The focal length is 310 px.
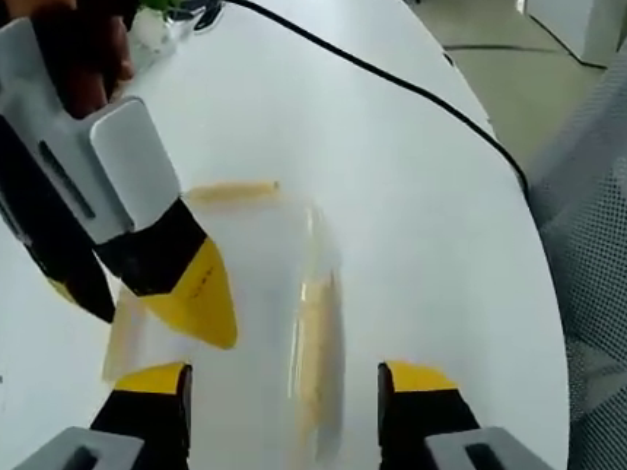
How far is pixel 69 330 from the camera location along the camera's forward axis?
0.784ft

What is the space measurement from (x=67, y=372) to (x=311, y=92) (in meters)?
0.40

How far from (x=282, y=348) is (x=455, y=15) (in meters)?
2.67

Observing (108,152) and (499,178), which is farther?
(499,178)

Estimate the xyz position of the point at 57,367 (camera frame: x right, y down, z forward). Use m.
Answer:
(-0.268, 0.146, 0.221)

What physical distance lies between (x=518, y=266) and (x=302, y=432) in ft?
0.60

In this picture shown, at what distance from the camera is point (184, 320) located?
89 millimetres

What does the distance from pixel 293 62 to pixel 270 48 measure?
0.07 m

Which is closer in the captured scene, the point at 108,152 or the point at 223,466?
the point at 108,152

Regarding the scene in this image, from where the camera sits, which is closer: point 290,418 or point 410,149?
point 290,418

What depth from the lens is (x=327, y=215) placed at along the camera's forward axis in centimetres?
23.9

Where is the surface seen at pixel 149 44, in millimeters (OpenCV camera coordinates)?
(-315, -366, 452)

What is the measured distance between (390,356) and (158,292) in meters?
0.15

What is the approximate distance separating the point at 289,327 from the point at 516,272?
16.4 cm

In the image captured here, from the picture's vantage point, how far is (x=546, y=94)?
1.27 m

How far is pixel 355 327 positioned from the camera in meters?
0.19

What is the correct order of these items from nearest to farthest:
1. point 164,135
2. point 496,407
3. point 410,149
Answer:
point 496,407, point 410,149, point 164,135

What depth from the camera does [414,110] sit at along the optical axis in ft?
0.90

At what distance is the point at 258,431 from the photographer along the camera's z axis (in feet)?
0.56

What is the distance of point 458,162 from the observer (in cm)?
23.4

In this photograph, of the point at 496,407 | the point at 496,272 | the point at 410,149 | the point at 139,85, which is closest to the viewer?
the point at 496,407

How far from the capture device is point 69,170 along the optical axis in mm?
55

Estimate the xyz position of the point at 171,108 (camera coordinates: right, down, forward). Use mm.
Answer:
(-201, -177, 379)
